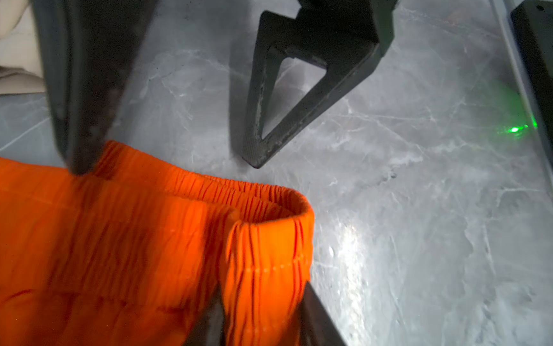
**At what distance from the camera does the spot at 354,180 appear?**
approximately 14.2 cm

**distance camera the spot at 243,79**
approximately 15.4 cm

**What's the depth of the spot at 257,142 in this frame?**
approximately 12.0 cm

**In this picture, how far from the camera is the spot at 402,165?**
approximately 14.9 cm

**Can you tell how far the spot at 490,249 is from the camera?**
approximately 13.9 cm

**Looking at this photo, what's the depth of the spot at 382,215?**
approximately 13.8 cm

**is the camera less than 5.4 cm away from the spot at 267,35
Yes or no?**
no

